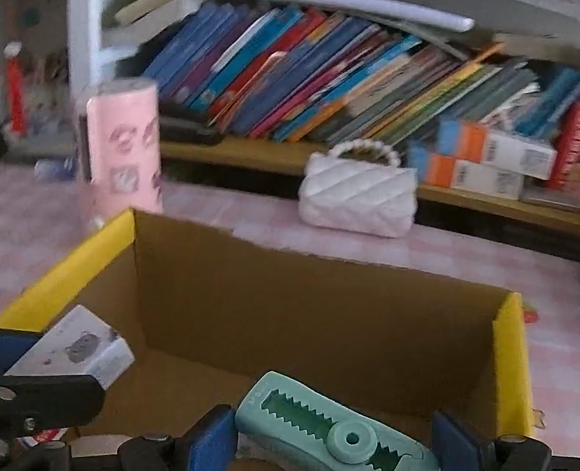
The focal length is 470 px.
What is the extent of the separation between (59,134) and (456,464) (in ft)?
2.73

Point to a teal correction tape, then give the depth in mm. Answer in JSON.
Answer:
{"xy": [338, 444], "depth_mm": 121}

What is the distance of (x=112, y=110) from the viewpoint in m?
0.38

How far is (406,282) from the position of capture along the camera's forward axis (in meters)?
0.25

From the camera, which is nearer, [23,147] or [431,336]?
[431,336]

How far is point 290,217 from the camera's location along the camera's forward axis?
54.7 centimetres

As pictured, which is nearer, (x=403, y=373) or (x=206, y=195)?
(x=403, y=373)

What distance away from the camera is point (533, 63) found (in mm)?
547

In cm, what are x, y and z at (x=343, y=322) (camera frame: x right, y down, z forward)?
(3.1, 5.0, 27.3)

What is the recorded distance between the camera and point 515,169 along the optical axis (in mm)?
531

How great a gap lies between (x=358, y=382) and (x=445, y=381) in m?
0.06

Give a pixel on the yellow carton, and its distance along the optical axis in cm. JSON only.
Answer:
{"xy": [514, 364], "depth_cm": 19.3}

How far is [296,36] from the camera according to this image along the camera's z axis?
22.97 inches

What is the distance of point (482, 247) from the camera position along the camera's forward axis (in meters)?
0.52

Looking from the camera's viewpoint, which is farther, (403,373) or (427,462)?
(403,373)

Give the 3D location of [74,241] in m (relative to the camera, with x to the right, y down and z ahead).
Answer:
(-0.230, 0.000, 0.475)

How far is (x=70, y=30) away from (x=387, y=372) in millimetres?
577

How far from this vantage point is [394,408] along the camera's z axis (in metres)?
0.29
